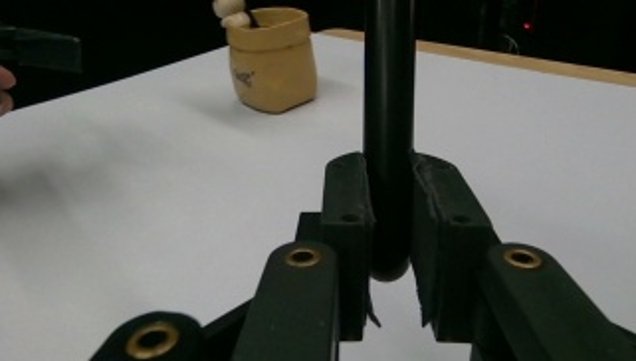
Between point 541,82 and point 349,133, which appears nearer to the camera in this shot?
point 349,133

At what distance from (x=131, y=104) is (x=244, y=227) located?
265 millimetres

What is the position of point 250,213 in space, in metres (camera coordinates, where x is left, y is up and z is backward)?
(0.040, -0.020, -0.266)

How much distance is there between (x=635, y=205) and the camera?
223 millimetres

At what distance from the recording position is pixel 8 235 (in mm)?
279

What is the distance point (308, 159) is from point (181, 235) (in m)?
0.102

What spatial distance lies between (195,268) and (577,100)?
322mm

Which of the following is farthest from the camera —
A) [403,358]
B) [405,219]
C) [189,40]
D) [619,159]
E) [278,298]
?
[189,40]

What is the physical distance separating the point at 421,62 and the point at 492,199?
0.261 meters

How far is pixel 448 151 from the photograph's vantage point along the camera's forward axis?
0.296m

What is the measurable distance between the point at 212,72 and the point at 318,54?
127mm

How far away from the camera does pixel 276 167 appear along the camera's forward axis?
308mm

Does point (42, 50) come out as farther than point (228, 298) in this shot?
Yes

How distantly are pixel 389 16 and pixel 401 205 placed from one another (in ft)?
0.125

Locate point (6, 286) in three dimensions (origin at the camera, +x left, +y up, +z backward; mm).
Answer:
(162, -55, -238)

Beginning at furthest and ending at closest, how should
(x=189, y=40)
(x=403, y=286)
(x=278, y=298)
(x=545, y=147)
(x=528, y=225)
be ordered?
(x=189, y=40) > (x=545, y=147) > (x=528, y=225) > (x=403, y=286) > (x=278, y=298)

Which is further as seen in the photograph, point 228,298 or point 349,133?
point 349,133

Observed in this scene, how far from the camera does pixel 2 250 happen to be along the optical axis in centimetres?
26.5

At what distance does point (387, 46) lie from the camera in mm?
85

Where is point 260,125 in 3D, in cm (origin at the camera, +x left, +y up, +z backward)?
(4.8, 4.7, -37.3)

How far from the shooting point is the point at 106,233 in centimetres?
26.7

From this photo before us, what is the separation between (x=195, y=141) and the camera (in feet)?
1.179

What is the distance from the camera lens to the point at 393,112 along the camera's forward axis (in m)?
0.086
